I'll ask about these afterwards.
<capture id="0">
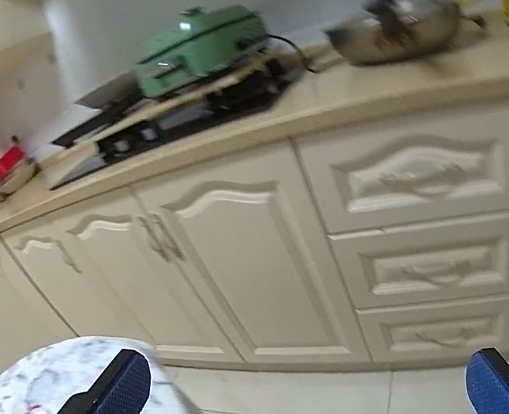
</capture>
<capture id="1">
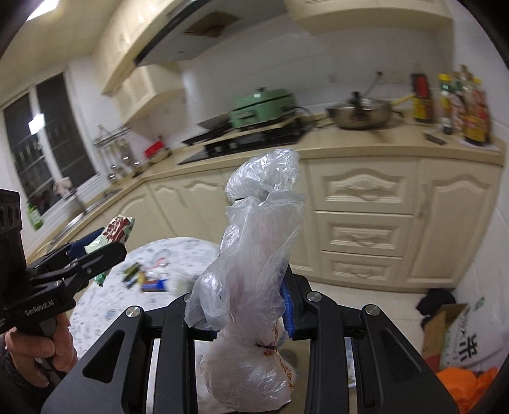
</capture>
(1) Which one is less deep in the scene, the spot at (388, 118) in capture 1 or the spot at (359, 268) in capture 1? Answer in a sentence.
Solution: Comparing the spot at (388, 118) in capture 1 with the spot at (359, 268) in capture 1, the nearer to the camera is the spot at (388, 118) in capture 1.
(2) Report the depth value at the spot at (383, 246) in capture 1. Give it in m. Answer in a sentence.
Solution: By my estimate, the spot at (383, 246) in capture 1 is 0.694m from the camera.
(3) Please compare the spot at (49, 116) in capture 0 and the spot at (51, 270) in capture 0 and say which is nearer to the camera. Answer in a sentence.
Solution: Looking at the spot at (49, 116) in capture 0 and the spot at (51, 270) in capture 0, the camera sits closer to the spot at (51, 270) in capture 0.
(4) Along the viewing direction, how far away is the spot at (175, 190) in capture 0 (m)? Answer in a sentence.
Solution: From where the picture was taken, the spot at (175, 190) in capture 0 is about 0.836m away.
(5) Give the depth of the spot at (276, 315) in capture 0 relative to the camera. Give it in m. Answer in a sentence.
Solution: The scene depth at the spot at (276, 315) in capture 0 is 0.987m.
